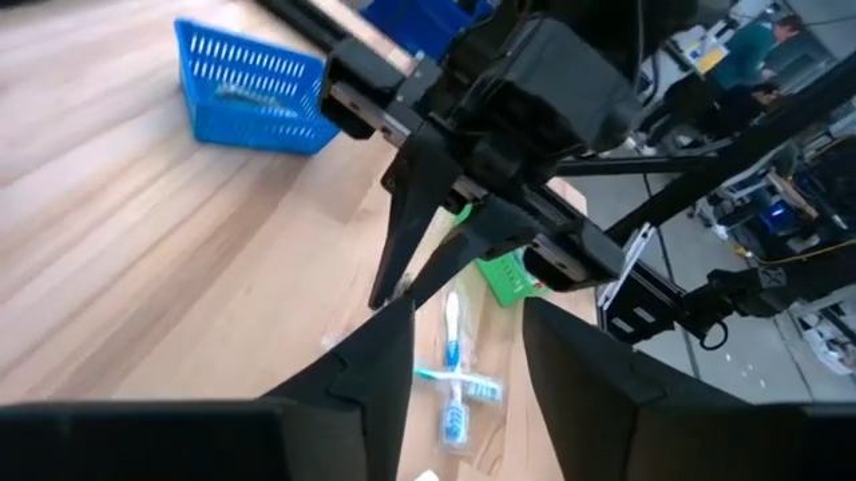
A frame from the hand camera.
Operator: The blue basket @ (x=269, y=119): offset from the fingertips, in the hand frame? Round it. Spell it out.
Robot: sixteen centimetres left / three centimetres up / thirty-three centimetres forward
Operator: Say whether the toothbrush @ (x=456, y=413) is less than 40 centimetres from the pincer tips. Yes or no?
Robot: yes
